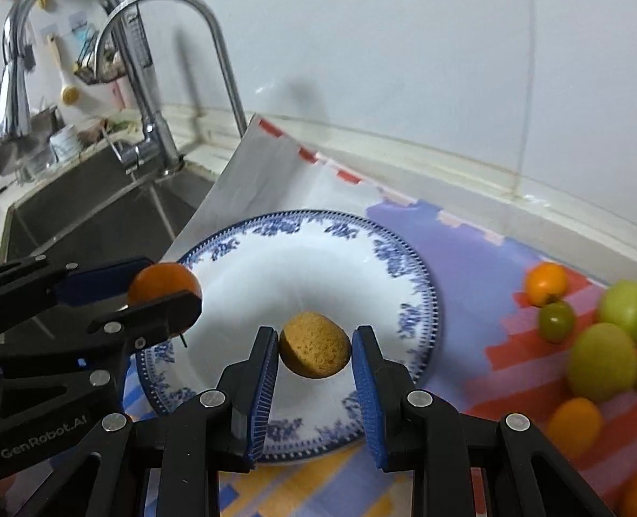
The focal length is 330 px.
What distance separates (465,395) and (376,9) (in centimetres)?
29.0

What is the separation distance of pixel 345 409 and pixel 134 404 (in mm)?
147

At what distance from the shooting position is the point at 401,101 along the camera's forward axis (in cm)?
26.1

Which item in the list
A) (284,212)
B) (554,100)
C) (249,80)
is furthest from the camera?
(249,80)

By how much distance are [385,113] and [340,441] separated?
0.870ft

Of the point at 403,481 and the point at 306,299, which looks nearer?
the point at 403,481

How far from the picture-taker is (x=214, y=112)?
0.488 metres

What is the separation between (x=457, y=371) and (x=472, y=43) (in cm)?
22.5

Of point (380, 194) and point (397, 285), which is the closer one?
point (397, 285)

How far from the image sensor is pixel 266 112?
0.400m

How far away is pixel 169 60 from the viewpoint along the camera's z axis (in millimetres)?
489

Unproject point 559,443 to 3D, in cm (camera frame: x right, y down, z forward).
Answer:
(12.7, 9.9, 12.0)

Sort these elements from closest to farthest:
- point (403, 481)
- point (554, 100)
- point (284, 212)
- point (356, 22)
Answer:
point (403, 481), point (554, 100), point (356, 22), point (284, 212)

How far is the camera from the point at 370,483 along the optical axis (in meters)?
0.147

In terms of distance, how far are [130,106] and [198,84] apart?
0.555m

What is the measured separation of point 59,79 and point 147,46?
1.416 ft

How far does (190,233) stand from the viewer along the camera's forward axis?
296mm

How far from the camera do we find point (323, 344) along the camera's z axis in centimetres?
11.7

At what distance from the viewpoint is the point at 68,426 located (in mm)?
69

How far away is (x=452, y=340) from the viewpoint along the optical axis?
0.666 feet

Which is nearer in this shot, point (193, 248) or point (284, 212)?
point (193, 248)

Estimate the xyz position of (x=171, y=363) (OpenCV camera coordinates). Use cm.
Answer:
(-10.2, 7.4, 20.9)

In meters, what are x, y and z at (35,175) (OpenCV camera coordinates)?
(-0.795, -0.225, 0.665)
